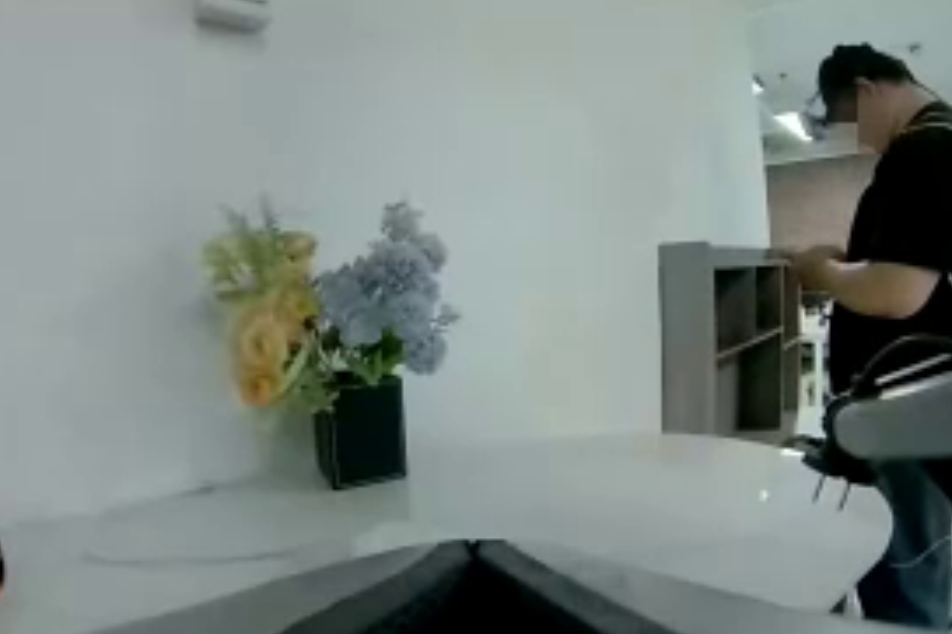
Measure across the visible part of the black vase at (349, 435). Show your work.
True size ≈ 10.2 cm
Opposite edges: (315, 439), (405, 429)
Size in pixels = √((405 − 315)² + (439 − 429)²) = 91 px
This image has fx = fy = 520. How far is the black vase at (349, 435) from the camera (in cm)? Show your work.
Depth = focal length × true size ÷ size in pixels = 520 × 10.2 ÷ 91 = 58.3 cm
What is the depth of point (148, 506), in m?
0.500
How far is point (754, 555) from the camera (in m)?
0.380
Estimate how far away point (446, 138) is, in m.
0.807
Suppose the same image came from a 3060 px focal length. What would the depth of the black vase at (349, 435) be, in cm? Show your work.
Depth = focal length × true size ÷ size in pixels = 3060 × 10.2 ÷ 91 = 343.0 cm
